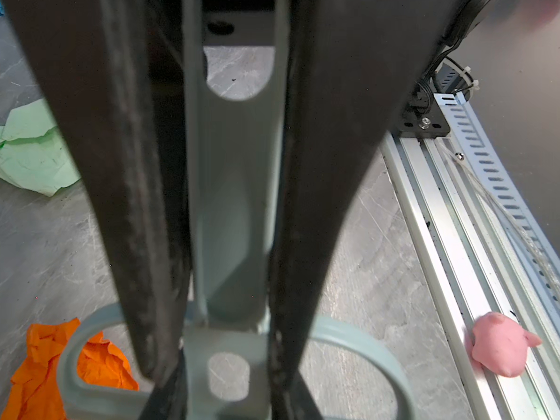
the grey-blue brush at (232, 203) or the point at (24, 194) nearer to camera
the grey-blue brush at (232, 203)
